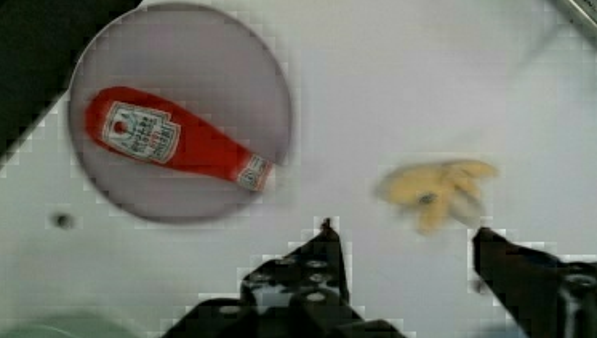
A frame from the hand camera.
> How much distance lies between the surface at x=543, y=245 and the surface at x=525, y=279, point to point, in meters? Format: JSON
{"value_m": 0.479}
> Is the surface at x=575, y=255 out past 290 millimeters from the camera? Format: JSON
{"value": true}
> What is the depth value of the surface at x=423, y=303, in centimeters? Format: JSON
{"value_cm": 57.5}
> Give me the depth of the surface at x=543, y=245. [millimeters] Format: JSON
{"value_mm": 567}
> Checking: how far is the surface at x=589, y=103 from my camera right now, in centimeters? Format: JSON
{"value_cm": 55.8}
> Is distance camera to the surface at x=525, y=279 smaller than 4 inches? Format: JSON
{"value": false}
